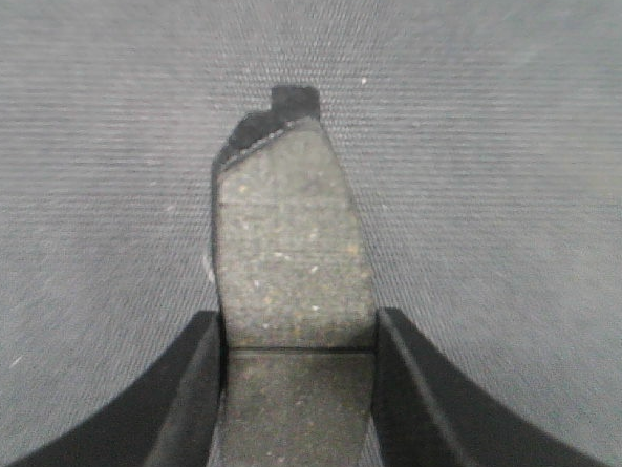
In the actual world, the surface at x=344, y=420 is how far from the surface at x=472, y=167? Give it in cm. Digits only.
11.0

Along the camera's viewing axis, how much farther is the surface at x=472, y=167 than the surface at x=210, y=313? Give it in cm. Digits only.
8.0

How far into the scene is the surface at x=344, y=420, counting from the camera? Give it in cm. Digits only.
12.0

